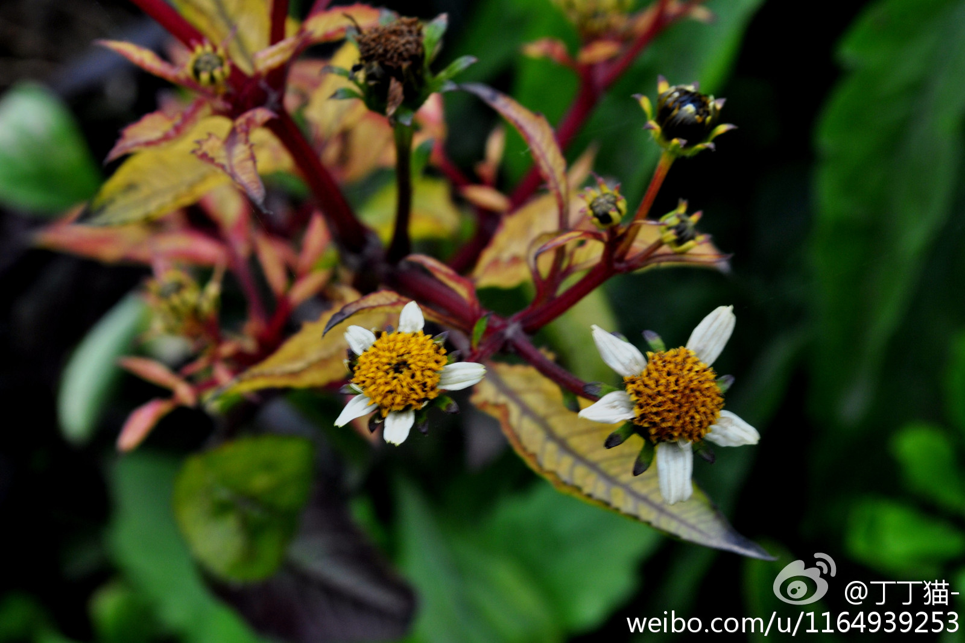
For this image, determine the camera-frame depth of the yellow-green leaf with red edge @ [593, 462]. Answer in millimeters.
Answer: About 101 millimeters.
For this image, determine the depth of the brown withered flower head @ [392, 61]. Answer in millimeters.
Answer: About 97 millimeters.
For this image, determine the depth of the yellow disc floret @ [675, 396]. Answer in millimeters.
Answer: About 91 millimeters.
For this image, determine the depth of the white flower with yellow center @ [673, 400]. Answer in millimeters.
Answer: About 92 millimeters.
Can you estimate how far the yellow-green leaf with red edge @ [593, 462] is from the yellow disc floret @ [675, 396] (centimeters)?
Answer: About 1.3 centimeters.
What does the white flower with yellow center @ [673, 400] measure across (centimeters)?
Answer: About 1.5 centimeters.
